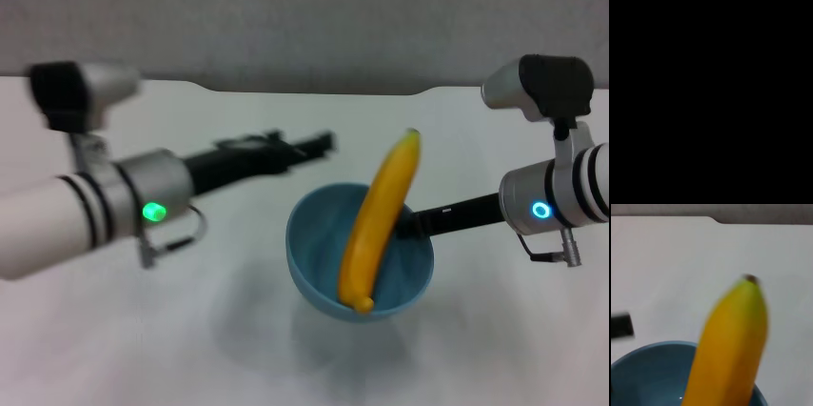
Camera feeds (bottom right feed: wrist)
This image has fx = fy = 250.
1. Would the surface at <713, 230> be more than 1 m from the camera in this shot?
No.
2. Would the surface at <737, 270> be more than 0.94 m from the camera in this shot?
No.
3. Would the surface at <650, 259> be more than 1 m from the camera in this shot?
No.
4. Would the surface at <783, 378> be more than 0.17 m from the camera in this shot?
Yes.
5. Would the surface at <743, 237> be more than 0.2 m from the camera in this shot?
Yes.
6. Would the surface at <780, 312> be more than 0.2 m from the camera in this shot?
Yes.
